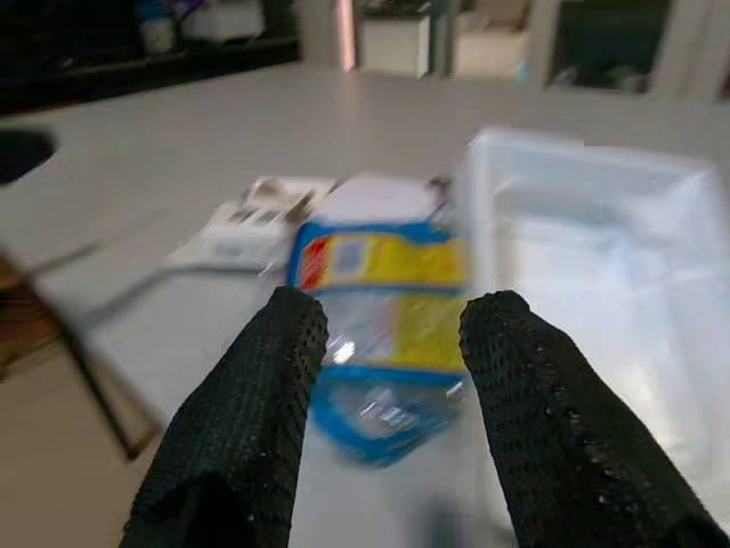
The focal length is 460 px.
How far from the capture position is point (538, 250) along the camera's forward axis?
7.87 inches

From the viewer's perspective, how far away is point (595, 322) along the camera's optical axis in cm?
17.7

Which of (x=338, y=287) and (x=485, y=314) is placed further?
(x=338, y=287)

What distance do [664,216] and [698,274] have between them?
3.2cm

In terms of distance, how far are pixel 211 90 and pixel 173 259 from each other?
0.591 metres

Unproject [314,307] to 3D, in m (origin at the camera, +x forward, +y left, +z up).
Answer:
(0.094, 0.011, -0.008)

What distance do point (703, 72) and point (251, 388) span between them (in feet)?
3.903

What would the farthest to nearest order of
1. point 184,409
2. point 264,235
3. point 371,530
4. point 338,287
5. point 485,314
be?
point 264,235 → point 338,287 → point 371,530 → point 485,314 → point 184,409

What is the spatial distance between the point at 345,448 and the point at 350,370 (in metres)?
0.029

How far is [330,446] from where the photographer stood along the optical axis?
17.7 centimetres

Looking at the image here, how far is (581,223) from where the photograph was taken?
0.201 m

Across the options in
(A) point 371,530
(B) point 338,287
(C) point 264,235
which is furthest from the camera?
(C) point 264,235

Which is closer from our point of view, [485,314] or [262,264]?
[485,314]

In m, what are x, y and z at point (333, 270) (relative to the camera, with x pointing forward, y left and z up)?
(0.210, 0.015, 0.000)

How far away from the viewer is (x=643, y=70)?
1.041 meters

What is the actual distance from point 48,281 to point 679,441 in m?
0.332

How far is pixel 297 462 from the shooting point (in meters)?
0.074

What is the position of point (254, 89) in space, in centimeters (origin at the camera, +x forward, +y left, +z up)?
(77.9, 18.8, 30.3)

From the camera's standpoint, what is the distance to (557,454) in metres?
0.062

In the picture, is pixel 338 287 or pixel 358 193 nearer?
pixel 338 287

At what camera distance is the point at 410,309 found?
19.1 cm

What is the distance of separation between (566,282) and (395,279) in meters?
0.071

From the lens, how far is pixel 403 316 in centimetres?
18.9
